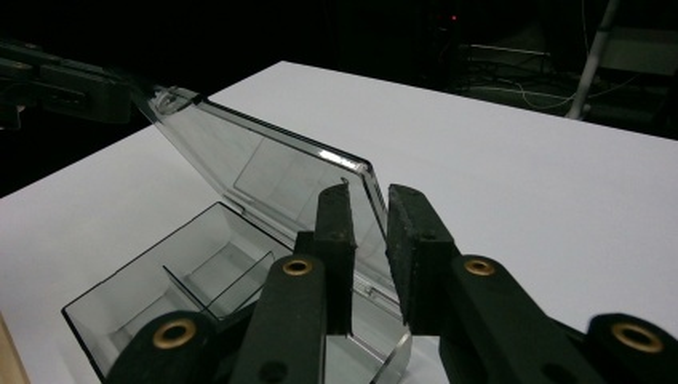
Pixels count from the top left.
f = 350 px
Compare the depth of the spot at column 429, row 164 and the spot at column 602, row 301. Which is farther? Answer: spot at column 429, row 164
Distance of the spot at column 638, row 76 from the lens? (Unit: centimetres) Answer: 165.9
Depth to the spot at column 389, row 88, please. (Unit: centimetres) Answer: 50.5
